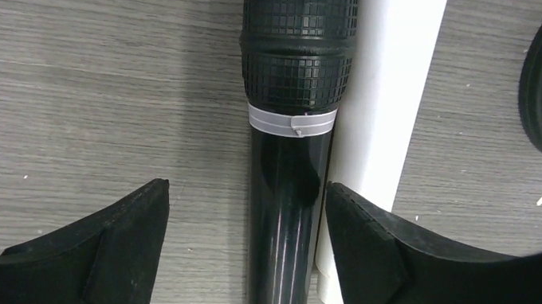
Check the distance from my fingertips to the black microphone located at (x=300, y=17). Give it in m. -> 0.073m
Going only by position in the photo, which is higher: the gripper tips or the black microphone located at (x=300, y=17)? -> the black microphone located at (x=300, y=17)
